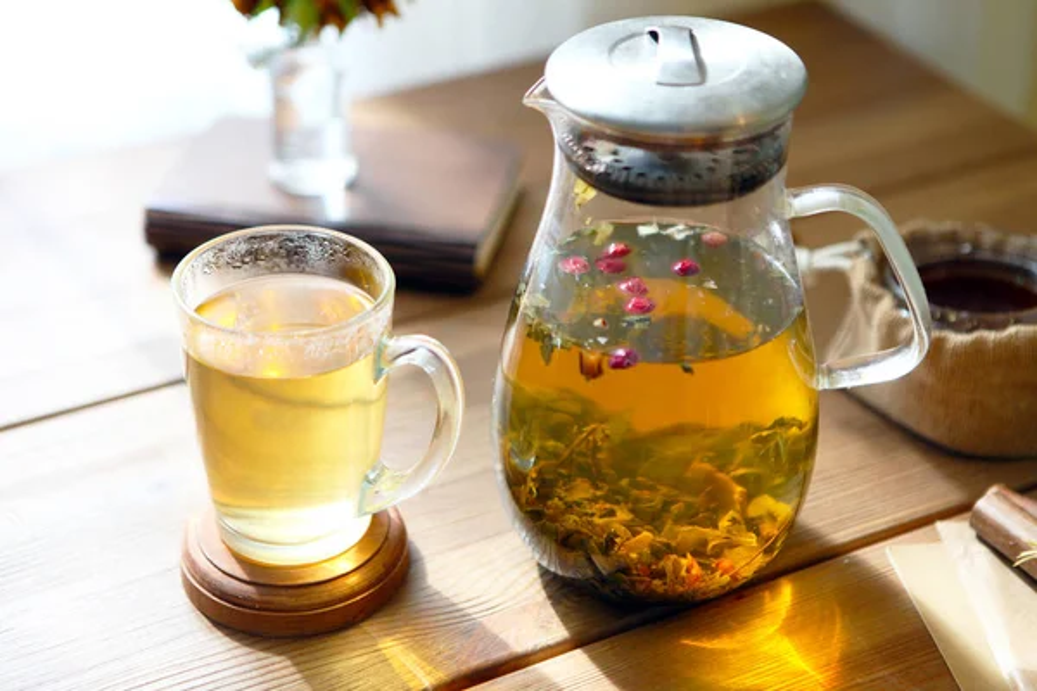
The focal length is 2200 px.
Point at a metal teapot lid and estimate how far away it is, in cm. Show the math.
Position in the image: (678, 76)
Edges: (547, 73), (806, 83)
Apparent size = √((806 − 547)² + (83 − 73)²) = 259 px
True size ≈ 8.8 cm
Distance from the camera = focal length × true size ÷ apparent size = 2200 × 8.8 ÷ 259 = 74.7 cm
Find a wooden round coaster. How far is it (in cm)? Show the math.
Position in the image: (294, 584)
Edges: (184, 588), (405, 574)
Apparent size = √((405 − 184)² + (588 − 574)²) = 221 px
True size ≈ 8.3 cm
Distance from the camera = focal length × true size ÷ apparent size = 2200 × 8.3 ÷ 221 = 82.6 cm
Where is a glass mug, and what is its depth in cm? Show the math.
Position in the image: (301, 389)
Edges: (273, 227), (325, 558)
Apparent size = √((325 − 273)² + (558 − 227)²) = 335 px
True size ≈ 12.4 cm
Distance from the camera = focal length × true size ÷ apparent size = 2200 × 12.4 ÷ 335 = 81.4 cm
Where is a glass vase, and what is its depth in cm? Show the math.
Position in the image: (310, 121)
Edges: (305, 44), (317, 196)
Apparent size = √((317 − 305)² + (196 − 44)²) = 152 px
True size ≈ 7.3 cm
Distance from the camera = focal length × true size ÷ apparent size = 2200 × 7.3 ÷ 152 = 105.7 cm
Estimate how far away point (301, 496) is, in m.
0.808
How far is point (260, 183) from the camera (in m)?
1.053
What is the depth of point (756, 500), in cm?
79.5
